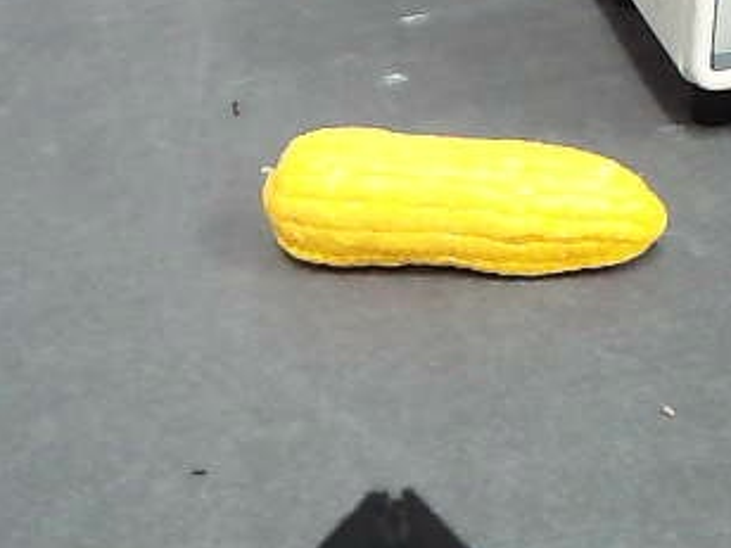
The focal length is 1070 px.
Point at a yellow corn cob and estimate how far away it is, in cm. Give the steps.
Pixel: (354, 195)
Opposite edges: (264, 192), (664, 213)
Size in the image = sqrt((664 - 264)^2 + (213 - 192)^2) = 401 px
True size ≈ 13.5 cm
Depth = focal length * true size / size in the image = 1070 * 13.5 / 401 = 36.0 cm
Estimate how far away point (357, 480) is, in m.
0.296
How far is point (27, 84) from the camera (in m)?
0.552
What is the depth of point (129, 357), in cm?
35.3
